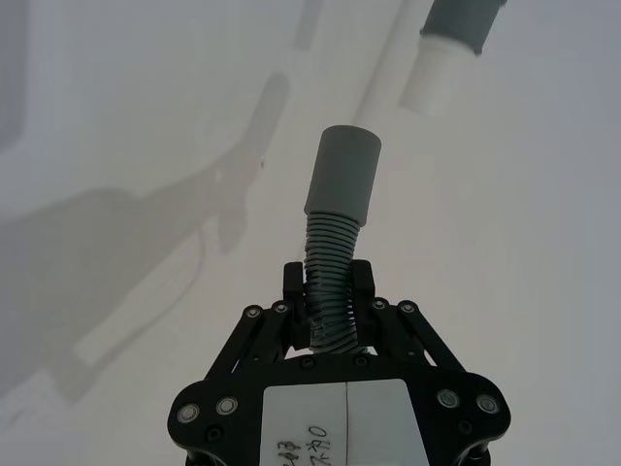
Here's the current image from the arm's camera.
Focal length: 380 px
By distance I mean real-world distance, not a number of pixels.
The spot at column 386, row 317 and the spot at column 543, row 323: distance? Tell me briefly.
Just about 26.2cm.
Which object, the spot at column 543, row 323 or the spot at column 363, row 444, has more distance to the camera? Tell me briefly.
The spot at column 543, row 323, it's more distant.
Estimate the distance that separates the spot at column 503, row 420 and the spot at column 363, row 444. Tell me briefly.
Somewhere around 3.8cm.
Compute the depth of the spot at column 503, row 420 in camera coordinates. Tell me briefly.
Its depth is about 9.9cm.
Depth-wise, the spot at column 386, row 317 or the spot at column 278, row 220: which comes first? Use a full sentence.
It looks like the spot at column 386, row 317 is nearer.
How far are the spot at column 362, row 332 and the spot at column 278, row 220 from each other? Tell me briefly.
Close to 6.6cm.
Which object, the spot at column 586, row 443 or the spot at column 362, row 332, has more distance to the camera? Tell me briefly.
The spot at column 586, row 443 is more distant.
